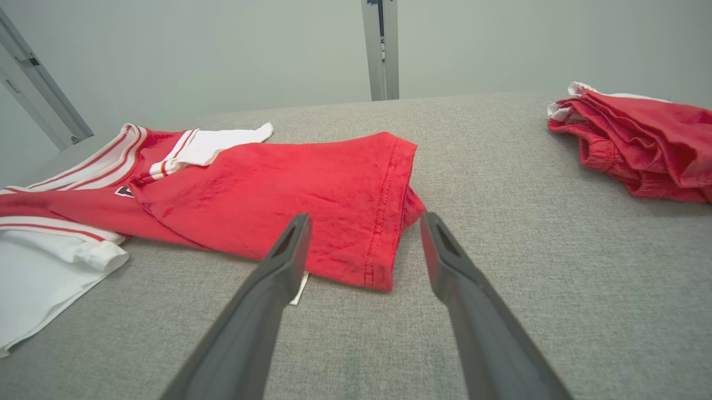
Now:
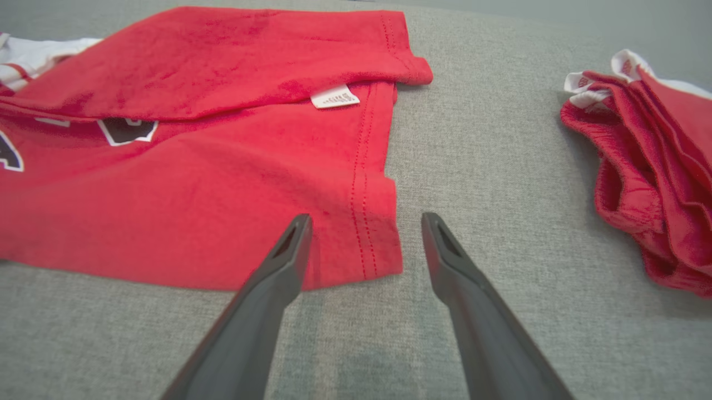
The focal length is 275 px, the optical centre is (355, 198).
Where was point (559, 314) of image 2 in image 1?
[572, 217]
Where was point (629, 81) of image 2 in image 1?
[580, 95]
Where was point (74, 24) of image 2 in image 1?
[234, 123]
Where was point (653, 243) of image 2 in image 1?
[622, 171]
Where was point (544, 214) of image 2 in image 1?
[549, 173]
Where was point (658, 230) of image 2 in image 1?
[620, 160]
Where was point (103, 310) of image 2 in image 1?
hidden
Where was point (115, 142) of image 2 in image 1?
hidden
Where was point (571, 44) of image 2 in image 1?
[553, 97]
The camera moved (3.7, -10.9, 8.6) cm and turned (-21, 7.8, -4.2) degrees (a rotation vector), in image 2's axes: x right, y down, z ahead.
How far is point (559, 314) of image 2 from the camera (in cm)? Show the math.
Match in image 1: (572, 217)
Lens distortion: small
Corrected for the turn = (572, 217) rotated by (21, -7.8, 4.2) degrees = (524, 131)
Disparity in y = 131 - 314 = -183 px
Pixels from centre = 131 - 198 = -67 px
Depth = (focal length * move down - pixels from centre * move ahead) / disparity = (275 * (-10.9) - (-67) * 8.6) / (-183) = (-2997.5 - (-576.2)) / (-183) = -2421.3 / (-183) = 13.2 cm
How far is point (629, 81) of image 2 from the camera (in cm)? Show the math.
Match in image 1: (580, 95)
Lens distortion: too large to triangulate
Depth ≈ 15.0 cm
